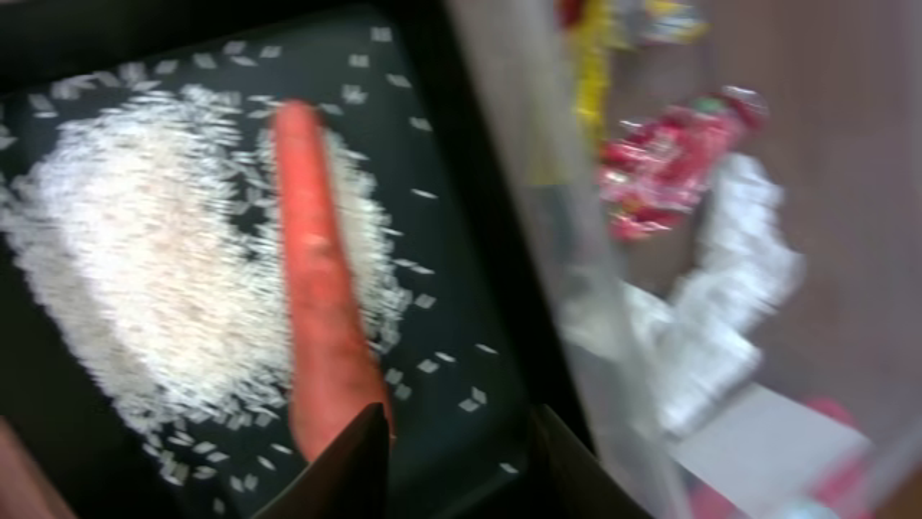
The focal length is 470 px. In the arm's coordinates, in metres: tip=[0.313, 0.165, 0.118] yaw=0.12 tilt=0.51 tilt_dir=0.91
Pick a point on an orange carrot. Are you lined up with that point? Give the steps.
Orange carrot: pixel (337, 374)
Spot straight below the gripper: (363, 315)
Offset right in the picture ~ -0.012 m
Offset up in the picture ~ -0.020 m
Picture right, in the arm's axes = (cos(yaw), sin(yaw)) = (cos(0.12), sin(0.12)) = (0.993, 0.120)
Picture up, in the arm's axes = (-sin(yaw), cos(yaw)) = (-0.120, 0.993)
Move = offset right * picture right + offset up * picture up = -0.012 * (0.993, 0.120) + (-0.020) * (-0.120, 0.993) = (-0.010, -0.021) m
Target = tip + move = (0.313, 0.165) + (-0.010, -0.021) = (0.303, 0.144) m
Length of the move = sqrt((-0.010)**2 + (-0.021)**2) = 0.023 m
Lined up (within 0.02 m)? 0.023 >= 0.02, so no
